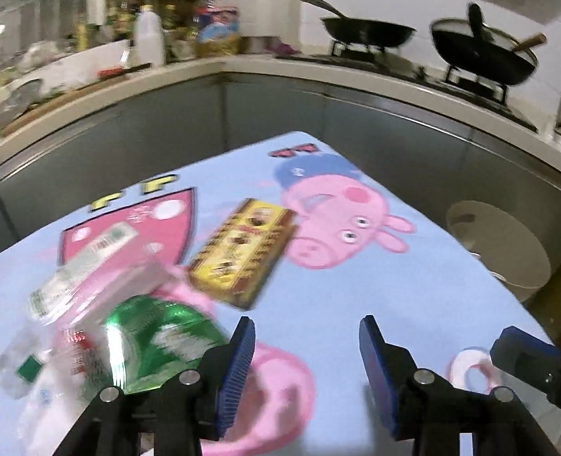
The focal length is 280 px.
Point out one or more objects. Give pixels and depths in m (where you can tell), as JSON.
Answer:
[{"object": "flat yellow box", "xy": [244, 253], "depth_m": 0.250}, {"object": "shiny green wrapper", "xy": [159, 340], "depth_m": 0.163}, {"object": "grey-fronted counter", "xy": [356, 120], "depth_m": 0.652}, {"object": "soft blue tablecloth", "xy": [402, 266], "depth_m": 0.274}, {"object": "clear plastic bottle", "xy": [113, 292]}]

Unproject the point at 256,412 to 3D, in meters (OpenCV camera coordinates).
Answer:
(-0.020, 0.131, 0.169)

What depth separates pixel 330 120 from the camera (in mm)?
697

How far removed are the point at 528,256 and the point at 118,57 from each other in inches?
57.26

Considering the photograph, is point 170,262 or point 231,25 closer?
point 170,262

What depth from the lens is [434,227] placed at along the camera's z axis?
1.039 ft

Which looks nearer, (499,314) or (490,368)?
(490,368)

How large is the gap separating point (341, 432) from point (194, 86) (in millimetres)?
902

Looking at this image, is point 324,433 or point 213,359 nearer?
point 213,359

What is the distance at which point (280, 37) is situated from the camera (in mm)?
1065

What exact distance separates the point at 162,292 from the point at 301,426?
0.17 m

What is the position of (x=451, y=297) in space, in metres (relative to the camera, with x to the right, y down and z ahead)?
(0.175, 0.069, 0.243)

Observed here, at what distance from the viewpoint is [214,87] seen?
82.8 centimetres

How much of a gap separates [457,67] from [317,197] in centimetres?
63.7

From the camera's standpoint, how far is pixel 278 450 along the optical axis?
0.484 ft

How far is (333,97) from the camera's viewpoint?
659mm

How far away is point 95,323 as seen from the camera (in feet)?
0.69

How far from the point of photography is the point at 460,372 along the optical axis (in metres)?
0.18
